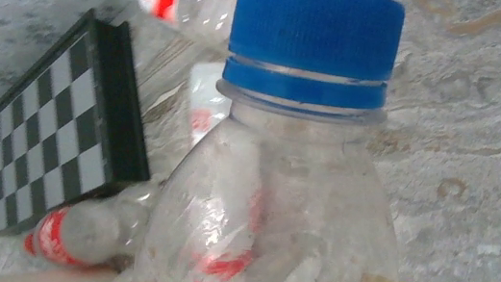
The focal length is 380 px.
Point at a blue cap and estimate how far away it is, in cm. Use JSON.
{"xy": [291, 23], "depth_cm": 6.5}
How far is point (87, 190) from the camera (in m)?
0.365
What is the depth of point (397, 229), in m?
0.225
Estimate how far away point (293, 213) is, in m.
0.067
